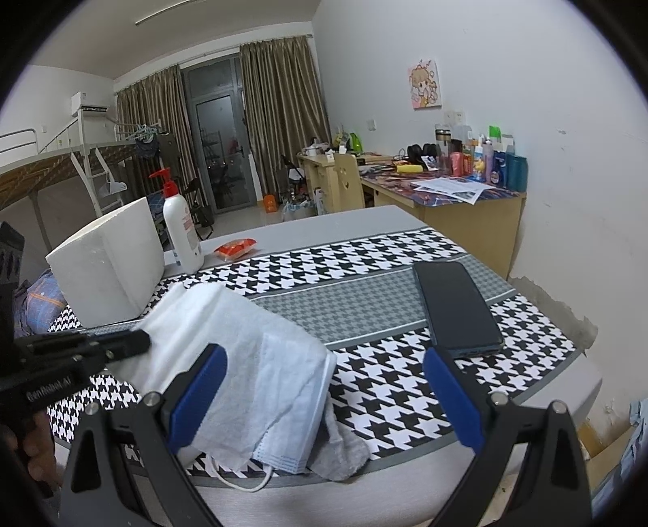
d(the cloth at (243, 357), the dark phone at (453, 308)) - 213 millimetres
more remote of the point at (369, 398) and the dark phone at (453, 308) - the dark phone at (453, 308)
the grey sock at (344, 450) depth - 128 millimetres
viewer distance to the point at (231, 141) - 3299 millimetres
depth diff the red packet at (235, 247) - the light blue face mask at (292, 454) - 299 millimetres
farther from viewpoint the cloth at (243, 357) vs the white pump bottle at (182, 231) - the white pump bottle
